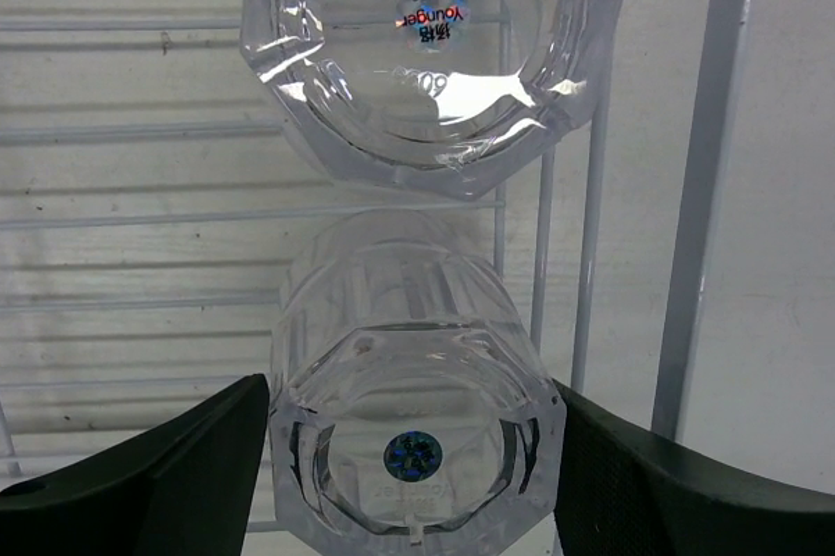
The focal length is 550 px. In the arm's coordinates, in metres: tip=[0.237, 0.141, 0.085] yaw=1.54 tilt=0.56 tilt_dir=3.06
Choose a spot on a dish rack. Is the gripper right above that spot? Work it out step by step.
Dish rack: at (31, 334)
Where the gripper would land: (396, 374)
Offset right in the picture ≈ -0.147 m
Offset up in the picture ≈ -0.014 m, after correcting for the viewing angle (in raw pixels, the point is above the landing spot)
Picture right, in the arm's axes = (cos(yaw), sin(yaw)) = (cos(1.54), sin(1.54)) = (0.031, 1.000)
Picture up, in the arm's axes = (-sin(yaw), cos(yaw)) = (-1.000, 0.031)
Move = offset right × picture right + offset up × picture up = -0.147 × (0.031, 1.000) + (-0.014) × (-1.000, 0.031) = (0.009, -0.147) m
New position = tip + move = (0.237, 0.141) + (0.009, -0.147) = (0.246, -0.006) m
Distance to move = √(0.009² + (-0.147)²) = 0.147 m
Lined up (within 0.02 m)? 0.147 ≥ 0.02, so no
